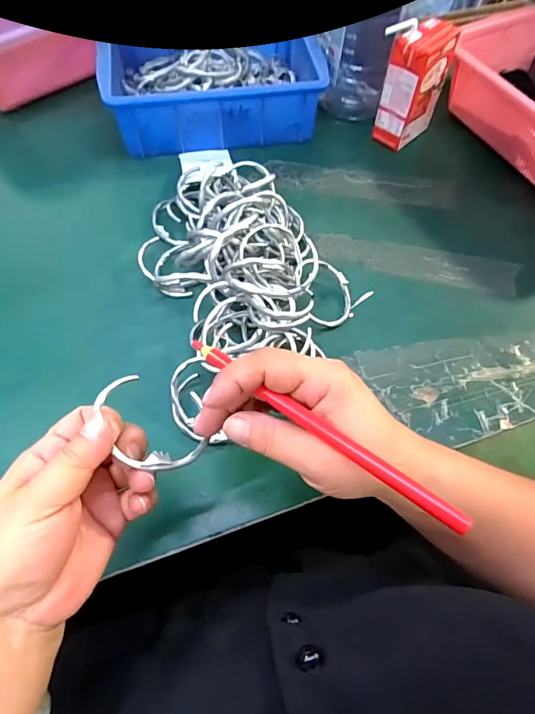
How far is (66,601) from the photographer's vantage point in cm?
21.0

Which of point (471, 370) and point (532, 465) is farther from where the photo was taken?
point (532, 465)

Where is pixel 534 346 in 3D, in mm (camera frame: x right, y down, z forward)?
(243, -9, 378)

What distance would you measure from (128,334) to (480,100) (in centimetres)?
46.3

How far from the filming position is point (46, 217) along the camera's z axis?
453mm

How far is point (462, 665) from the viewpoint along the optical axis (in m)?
0.17

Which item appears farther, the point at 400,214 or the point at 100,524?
the point at 400,214

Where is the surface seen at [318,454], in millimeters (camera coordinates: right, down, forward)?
(26, 49, 207)

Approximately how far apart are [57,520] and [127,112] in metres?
0.41

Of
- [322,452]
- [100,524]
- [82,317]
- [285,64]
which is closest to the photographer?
[322,452]

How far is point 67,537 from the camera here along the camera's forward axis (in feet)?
0.67

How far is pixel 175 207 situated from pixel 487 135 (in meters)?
0.37

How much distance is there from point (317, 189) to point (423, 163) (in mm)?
133

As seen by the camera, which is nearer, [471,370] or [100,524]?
[100,524]

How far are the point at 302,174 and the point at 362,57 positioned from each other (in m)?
0.16

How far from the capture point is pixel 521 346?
1.232 feet

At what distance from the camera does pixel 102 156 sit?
1.607 feet

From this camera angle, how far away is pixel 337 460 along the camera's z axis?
0.20 meters

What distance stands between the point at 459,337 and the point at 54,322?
37.5 cm

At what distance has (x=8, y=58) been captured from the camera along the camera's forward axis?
1.492 feet

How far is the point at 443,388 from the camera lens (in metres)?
0.35

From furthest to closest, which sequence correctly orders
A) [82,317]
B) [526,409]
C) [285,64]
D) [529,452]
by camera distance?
[529,452] > [285,64] > [82,317] > [526,409]

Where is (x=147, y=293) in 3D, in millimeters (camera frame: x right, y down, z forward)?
(-115, -61, 397)
